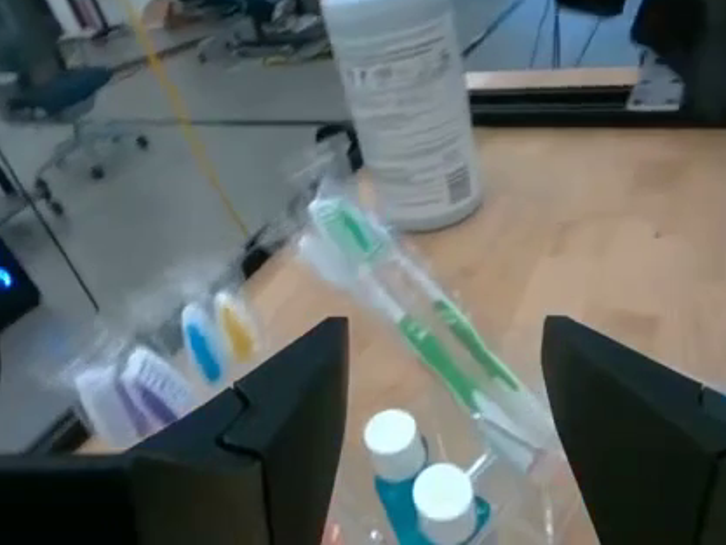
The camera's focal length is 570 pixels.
**If we drive the gripper forward 0.2 m, do the fingertips go past the point where they'd be even with the green wrapped toothbrush at pixel column 422, row 310? Yes or no?**
Yes.

**is the white bottle caps at pixel column 413, row 467 down or up from the green wrapped toothbrush at pixel column 422, row 310 in the photo? one word answer**
Down.

